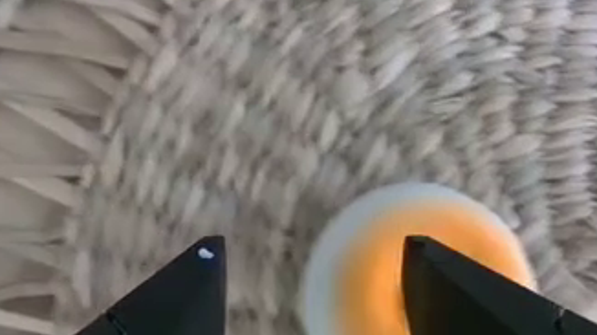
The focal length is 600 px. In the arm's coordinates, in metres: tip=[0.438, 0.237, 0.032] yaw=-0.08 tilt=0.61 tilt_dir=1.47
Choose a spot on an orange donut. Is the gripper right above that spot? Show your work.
Orange donut: pixel (369, 295)
Spot straight below the gripper: (321, 272)
Error right in the image ≈ 0.009 m
Error up in the image ≈ -0.004 m
Image right, in the arm's axes = (cos(yaw), sin(yaw)) = (cos(-0.08), sin(-0.08)) = (0.997, -0.080)
Image up, in the arm's axes = (-sin(yaw), cos(yaw)) = (0.080, 0.997)
Move = error right · image right + error up · image up = 0.009 · (0.997, -0.080) + (-0.004) · (0.080, 0.997) = (0.009, -0.005) m
Target = tip + move = (0.438, 0.237) + (0.009, -0.005) = (0.447, 0.232) m
Length of the move = √(0.009² + (-0.005)²) = 0.010 m
Lined up (within 0.02 m)? 0.010 < 0.02, so yes
